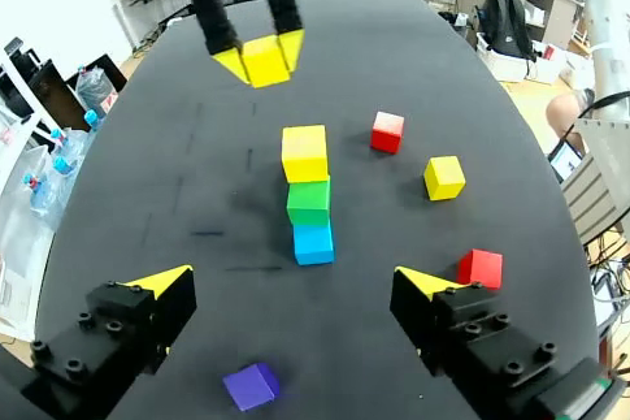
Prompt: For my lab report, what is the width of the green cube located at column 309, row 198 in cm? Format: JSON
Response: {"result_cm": 3.0}

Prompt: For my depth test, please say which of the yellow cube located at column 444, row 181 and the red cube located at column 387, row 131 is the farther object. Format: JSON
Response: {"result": "red cube"}

